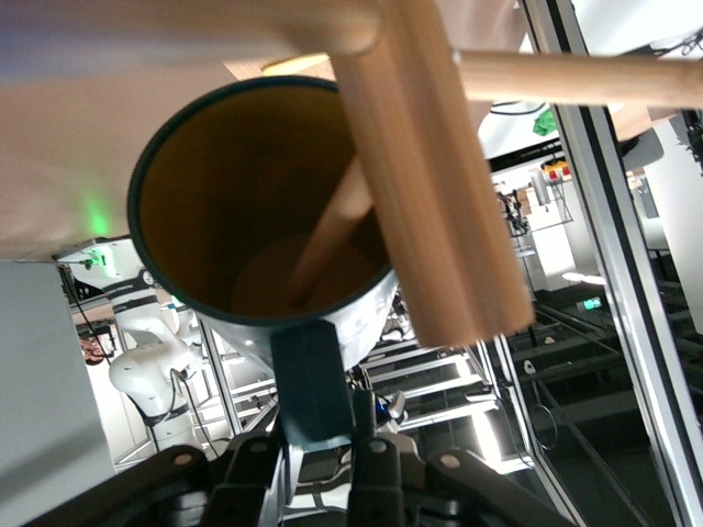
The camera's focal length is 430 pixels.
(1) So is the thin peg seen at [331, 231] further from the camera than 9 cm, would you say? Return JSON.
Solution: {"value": true}
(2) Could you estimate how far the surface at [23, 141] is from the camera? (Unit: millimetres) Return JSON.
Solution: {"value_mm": 511}
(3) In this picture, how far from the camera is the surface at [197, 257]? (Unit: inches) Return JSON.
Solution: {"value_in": 6}
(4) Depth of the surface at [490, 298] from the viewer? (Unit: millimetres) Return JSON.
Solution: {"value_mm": 77}
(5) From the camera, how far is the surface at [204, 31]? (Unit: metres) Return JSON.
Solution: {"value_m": 0.07}
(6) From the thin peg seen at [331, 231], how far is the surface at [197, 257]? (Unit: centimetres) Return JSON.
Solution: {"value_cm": 6}
